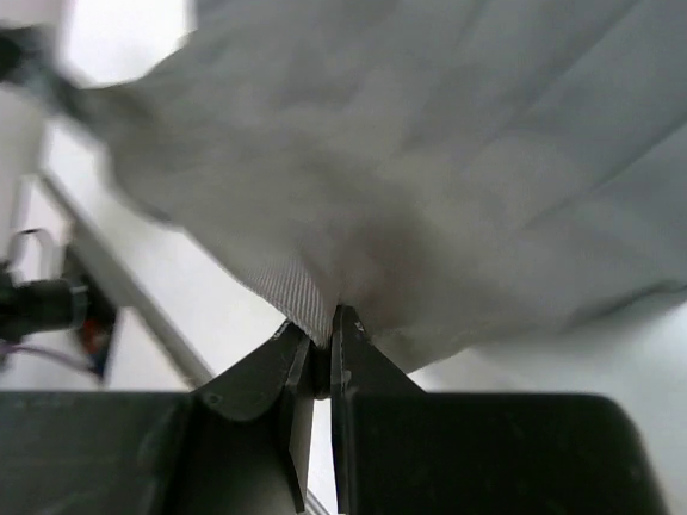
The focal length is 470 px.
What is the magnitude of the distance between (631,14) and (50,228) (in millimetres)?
749

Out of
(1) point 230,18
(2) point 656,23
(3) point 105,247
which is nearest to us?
(2) point 656,23

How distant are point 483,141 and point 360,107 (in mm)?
93

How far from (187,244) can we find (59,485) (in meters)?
0.431

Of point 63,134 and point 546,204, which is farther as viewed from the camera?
point 63,134

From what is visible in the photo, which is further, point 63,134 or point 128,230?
point 63,134

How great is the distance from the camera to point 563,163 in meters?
0.209

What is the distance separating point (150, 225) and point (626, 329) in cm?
44.1

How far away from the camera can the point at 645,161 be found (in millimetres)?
190

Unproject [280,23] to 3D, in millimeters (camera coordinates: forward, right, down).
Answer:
(341, -45, -171)

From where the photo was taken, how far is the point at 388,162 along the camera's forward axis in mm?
279

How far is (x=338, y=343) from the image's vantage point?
10.9cm

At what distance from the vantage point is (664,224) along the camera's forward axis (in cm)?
18.9

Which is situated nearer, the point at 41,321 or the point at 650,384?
the point at 650,384

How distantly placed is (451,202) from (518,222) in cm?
3.8

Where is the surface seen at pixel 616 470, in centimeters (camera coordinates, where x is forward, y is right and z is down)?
(3.1, 1.9, 1.5)

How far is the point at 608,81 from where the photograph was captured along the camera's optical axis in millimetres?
196

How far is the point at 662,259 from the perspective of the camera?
191mm

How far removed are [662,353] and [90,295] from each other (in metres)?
0.608

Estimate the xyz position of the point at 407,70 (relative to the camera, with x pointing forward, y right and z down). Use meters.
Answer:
(0.277, 0.038, -0.110)

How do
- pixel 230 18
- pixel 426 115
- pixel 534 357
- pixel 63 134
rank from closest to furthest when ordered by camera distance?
1. pixel 534 357
2. pixel 426 115
3. pixel 230 18
4. pixel 63 134

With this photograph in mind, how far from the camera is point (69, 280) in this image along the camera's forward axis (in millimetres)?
613

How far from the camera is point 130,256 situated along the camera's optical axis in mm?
521
